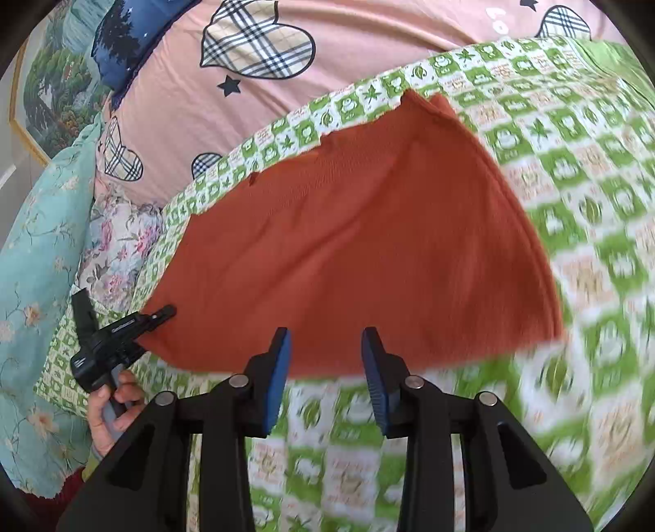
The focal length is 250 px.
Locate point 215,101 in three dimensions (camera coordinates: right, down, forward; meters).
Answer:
(-0.204, -0.314, 0.361)

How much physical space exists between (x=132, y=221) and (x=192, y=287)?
1.622ft

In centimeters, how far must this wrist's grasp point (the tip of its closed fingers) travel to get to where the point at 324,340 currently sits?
5.2

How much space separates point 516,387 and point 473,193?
0.131m

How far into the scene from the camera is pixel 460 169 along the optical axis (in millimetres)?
167

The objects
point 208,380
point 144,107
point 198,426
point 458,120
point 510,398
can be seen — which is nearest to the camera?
point 198,426

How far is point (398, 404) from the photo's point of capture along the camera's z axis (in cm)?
7.2

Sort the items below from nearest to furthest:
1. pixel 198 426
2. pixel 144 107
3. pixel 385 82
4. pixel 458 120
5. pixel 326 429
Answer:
pixel 198 426 < pixel 326 429 < pixel 458 120 < pixel 385 82 < pixel 144 107

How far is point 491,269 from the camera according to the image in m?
0.125

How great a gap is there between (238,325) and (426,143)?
0.819 ft

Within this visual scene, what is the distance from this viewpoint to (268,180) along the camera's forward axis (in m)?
0.342

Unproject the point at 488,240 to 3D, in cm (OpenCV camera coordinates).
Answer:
(10.3, -1.9, 13.4)

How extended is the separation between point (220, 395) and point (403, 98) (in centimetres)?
31.3

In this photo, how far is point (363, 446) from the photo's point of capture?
12.4 centimetres

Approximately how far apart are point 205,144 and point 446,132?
18.57 inches

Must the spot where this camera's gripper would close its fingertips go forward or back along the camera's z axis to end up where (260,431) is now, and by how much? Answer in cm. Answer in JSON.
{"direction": "back", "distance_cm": 6.5}

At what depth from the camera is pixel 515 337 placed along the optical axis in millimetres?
99

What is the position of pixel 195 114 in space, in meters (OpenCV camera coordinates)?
(-0.254, -0.308, 0.380)

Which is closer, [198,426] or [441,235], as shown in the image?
[198,426]

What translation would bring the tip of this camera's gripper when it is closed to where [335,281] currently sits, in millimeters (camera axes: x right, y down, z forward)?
(7, -28, 62)

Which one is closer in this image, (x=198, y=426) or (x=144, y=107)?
(x=198, y=426)

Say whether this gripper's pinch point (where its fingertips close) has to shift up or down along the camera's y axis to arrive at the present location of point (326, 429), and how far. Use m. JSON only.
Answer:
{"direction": "down", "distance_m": 0.072}

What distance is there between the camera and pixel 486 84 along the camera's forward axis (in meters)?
0.202

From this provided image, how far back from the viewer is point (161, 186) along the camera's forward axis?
0.552m

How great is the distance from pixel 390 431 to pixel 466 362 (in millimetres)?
76

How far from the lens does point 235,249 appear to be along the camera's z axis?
0.310 metres
